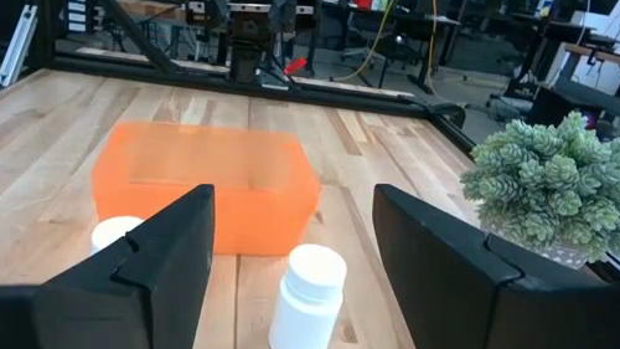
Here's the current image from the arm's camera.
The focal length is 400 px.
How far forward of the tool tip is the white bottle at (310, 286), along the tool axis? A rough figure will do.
9 centimetres
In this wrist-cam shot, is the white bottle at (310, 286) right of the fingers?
yes
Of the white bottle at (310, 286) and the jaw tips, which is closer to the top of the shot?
the jaw tips
